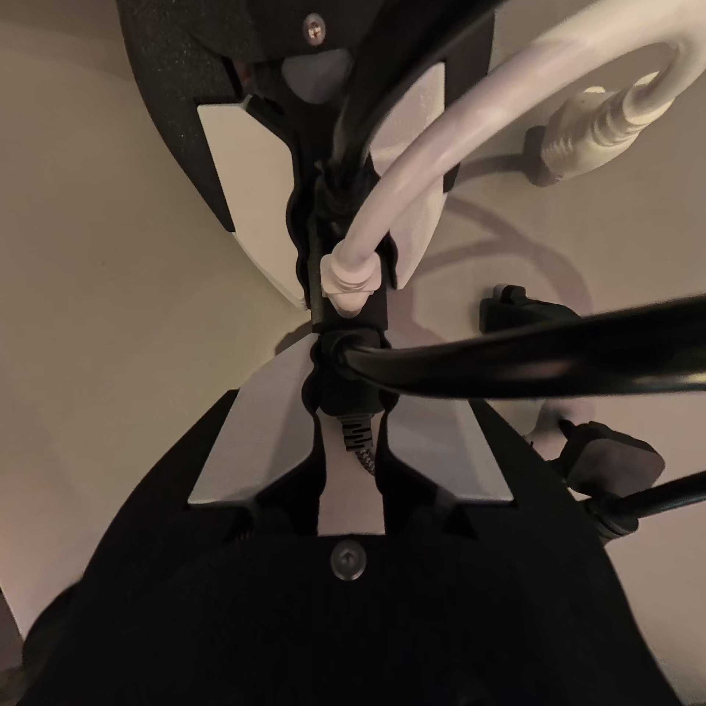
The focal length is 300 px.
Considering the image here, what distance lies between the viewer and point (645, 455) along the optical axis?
133 mm

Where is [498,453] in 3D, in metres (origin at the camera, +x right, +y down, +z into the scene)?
(0.036, 0.025, 0.073)

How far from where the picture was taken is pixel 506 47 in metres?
0.156

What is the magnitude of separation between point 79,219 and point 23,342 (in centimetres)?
7.6

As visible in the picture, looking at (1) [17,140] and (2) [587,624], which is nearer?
(2) [587,624]

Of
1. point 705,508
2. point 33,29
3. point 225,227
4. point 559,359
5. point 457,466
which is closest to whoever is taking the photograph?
point 559,359

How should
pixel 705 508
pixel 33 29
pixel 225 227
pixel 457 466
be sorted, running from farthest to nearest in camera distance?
pixel 705 508 > pixel 33 29 > pixel 225 227 > pixel 457 466

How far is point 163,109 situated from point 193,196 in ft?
0.265

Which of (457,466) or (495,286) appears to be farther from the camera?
(495,286)

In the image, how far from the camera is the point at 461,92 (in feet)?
0.308

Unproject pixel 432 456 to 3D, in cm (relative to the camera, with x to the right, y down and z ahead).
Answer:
(2.0, 2.5, 7.3)

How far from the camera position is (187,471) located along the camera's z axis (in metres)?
0.069

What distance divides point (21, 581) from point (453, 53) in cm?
34.0

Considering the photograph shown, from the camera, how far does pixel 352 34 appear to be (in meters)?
0.077

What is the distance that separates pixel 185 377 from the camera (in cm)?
17.2

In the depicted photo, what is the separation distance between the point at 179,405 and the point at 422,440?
0.154 m

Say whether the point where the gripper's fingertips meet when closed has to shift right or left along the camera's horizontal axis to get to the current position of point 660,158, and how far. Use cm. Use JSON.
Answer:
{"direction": "right", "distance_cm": 17.3}

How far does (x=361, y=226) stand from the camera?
7.5cm

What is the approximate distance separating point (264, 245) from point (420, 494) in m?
0.108

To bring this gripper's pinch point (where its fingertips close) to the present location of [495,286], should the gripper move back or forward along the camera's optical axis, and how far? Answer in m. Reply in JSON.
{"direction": "forward", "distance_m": 0.027}

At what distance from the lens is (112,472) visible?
177 millimetres

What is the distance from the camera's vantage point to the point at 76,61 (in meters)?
0.149

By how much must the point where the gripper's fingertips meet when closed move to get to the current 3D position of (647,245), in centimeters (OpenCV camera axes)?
(17.2, -5.6, 2.6)

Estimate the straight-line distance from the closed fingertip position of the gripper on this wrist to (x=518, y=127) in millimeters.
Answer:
149

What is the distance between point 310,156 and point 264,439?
0.114 m

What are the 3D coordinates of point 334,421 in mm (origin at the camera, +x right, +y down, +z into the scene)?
(-11, 41, 179)

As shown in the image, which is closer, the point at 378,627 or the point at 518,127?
the point at 378,627
